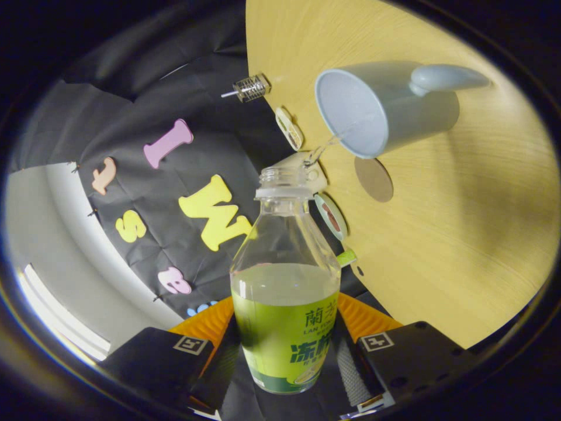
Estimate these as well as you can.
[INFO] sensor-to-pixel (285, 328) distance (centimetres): 7.8
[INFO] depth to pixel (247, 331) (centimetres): 8.7
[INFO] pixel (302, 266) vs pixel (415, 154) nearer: pixel (302, 266)
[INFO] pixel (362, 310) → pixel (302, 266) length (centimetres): 5.9
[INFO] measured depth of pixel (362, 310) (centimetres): 9.6
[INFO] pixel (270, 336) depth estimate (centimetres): 7.9
